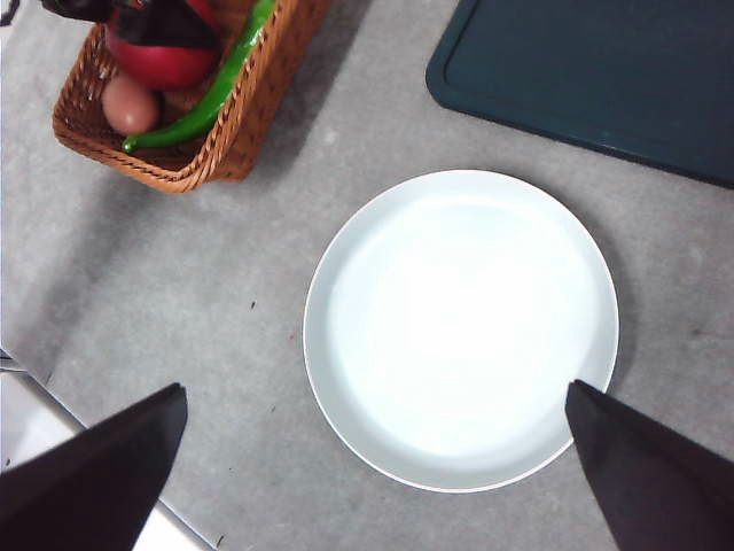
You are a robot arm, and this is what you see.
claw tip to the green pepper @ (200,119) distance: 329 millimeters.
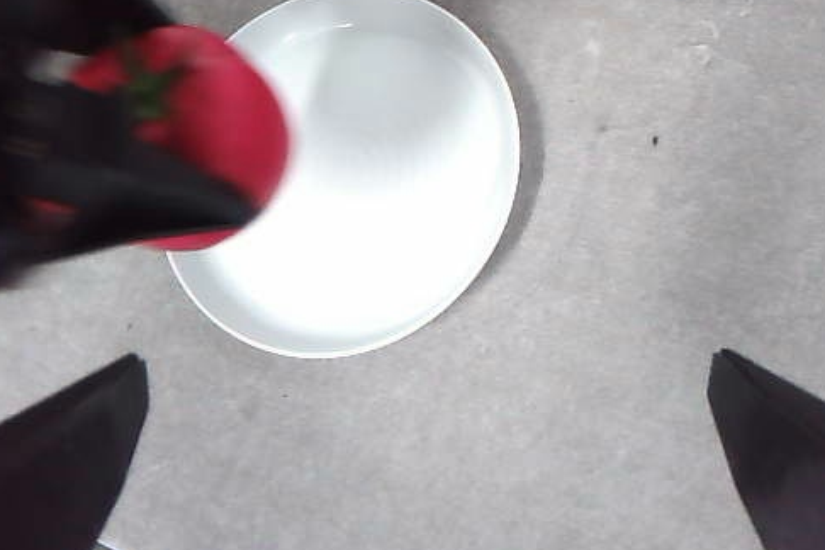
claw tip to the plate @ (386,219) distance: 245 millimeters.
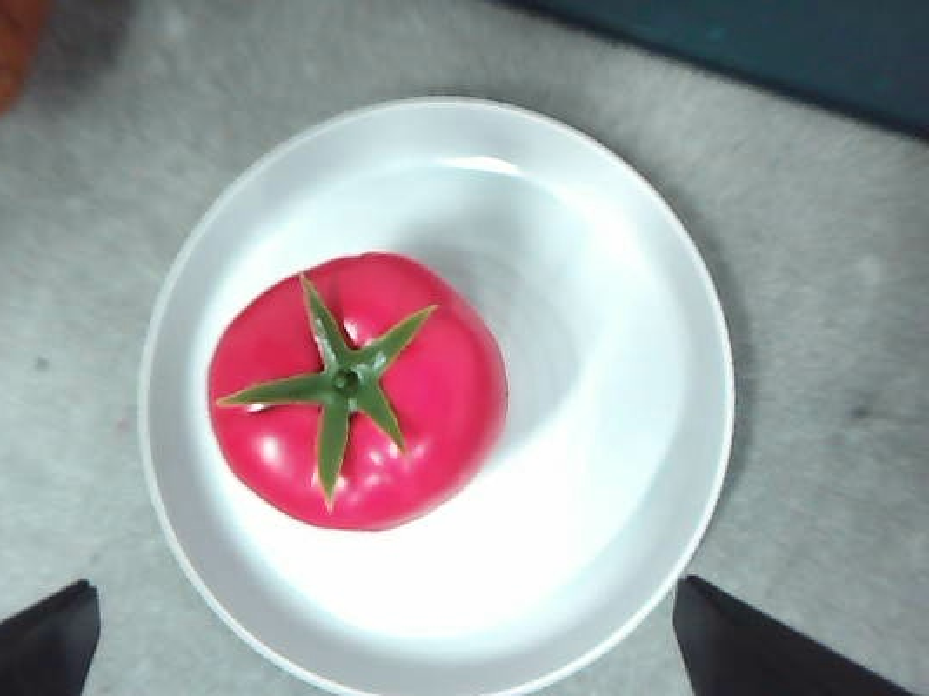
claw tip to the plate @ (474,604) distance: 128 millimeters.
